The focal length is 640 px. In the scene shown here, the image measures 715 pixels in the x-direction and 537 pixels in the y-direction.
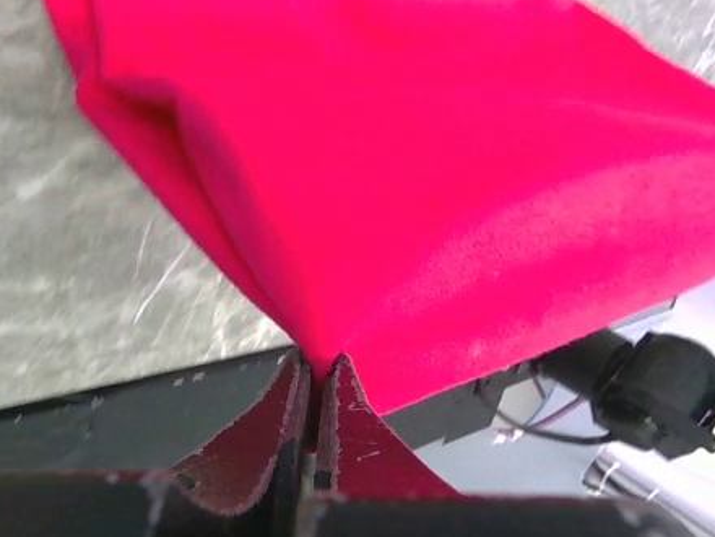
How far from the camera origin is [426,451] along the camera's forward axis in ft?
1.677

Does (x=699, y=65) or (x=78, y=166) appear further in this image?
(x=699, y=65)

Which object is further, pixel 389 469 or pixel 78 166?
pixel 78 166

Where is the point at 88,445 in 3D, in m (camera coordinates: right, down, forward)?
(-0.125, 0.082, 0.289)

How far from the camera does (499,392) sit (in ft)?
1.783

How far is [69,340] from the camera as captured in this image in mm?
265

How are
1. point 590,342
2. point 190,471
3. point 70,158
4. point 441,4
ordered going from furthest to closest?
point 590,342 → point 441,4 → point 70,158 → point 190,471

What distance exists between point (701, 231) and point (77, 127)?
0.228m

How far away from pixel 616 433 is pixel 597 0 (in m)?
0.312

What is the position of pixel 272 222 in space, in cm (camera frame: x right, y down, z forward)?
(-2.3, -1.2, 16.9)

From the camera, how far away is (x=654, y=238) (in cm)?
21.6

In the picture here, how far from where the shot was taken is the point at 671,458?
0.461 m

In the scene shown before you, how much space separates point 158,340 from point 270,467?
231 millimetres

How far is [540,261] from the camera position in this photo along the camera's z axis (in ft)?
0.633

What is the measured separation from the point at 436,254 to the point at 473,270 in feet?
0.044

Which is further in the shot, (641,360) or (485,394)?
(485,394)

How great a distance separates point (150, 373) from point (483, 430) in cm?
35.2

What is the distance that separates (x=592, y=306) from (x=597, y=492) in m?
0.719

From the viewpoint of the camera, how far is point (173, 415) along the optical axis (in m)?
0.316

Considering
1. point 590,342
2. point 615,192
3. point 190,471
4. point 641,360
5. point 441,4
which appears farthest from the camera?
point 590,342

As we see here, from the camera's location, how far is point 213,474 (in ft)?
0.252

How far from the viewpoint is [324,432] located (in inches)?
3.88

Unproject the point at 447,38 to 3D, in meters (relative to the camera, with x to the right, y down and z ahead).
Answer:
(0.040, -0.102, 0.286)
